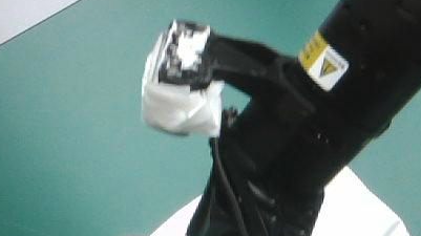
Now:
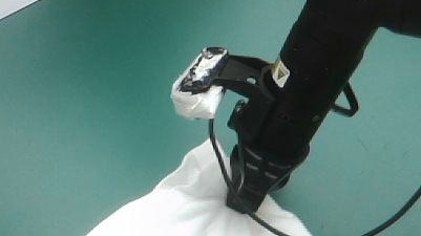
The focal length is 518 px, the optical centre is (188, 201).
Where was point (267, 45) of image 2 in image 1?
hidden
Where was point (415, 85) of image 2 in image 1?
out of view
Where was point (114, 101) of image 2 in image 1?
hidden
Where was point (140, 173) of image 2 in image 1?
hidden
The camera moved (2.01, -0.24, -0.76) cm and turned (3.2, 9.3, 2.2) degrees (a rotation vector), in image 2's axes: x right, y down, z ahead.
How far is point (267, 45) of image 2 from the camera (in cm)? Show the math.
Match in image 1: hidden, so can't triangulate
Depth ≈ 62.2 cm
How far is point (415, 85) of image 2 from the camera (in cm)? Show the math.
Match in image 1: out of view, so can't triangulate
Depth ≈ 59.7 cm
